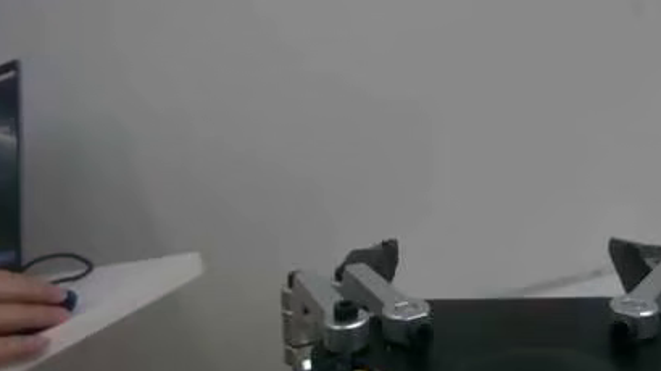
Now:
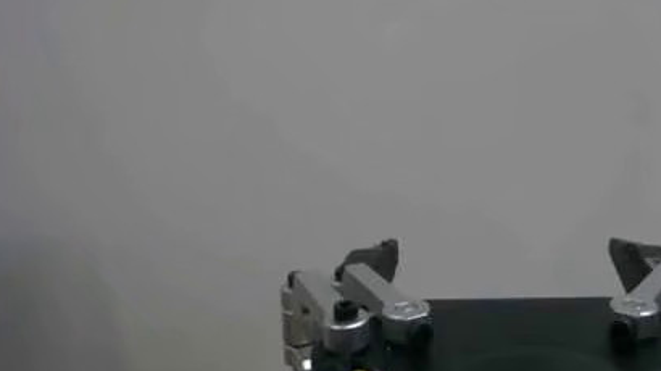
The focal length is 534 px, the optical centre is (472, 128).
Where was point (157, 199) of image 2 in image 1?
[180, 95]
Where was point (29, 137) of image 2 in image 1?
[57, 32]
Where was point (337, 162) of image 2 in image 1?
[351, 65]
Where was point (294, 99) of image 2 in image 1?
[310, 2]
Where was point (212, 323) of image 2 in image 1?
[235, 210]
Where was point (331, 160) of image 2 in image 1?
[345, 63]
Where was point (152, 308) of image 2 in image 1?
[179, 196]
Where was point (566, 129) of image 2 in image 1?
[572, 41]
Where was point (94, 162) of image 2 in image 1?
[119, 57]
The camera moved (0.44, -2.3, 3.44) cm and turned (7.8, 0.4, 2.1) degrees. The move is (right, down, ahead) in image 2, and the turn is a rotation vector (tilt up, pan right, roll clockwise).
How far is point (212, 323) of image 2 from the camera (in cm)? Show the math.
Same point in image 1: (235, 210)
Lens distortion: small
Without the rotation = (235, 210) rotated by (-7.8, -0.4, -2.1) degrees = (227, 296)
Parallax in y = 296 - 323 = -27 px
Pixels from centre = 296 - 128 = 168 px
Depth = (focal length · move down - pixels from centre · move ahead) / parallax = (534 · (-2.3) - 168 · 3.44) / (-27) = (-1228.2 - 577.92) / (-27) = -1806.12 / (-27) = 66.9 cm
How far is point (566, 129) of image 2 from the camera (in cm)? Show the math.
Same point in image 1: (572, 41)
Lens distortion: small
Without the rotation = (572, 41) rotated by (-7.8, -0.4, -2.1) degrees = (565, 111)
Parallax in y = 111 - 129 = -18 px
Pixels from centre = 111 - 128 = -17 px
Depth = (focal length · move down - pixels from centre · move ahead) / parallax = (534 · (-2.3) - (-17) · 3.44) / (-18) = (-1228.2 - (-58.48)) / (-18) = -1169.72 / (-18) = 65.0 cm
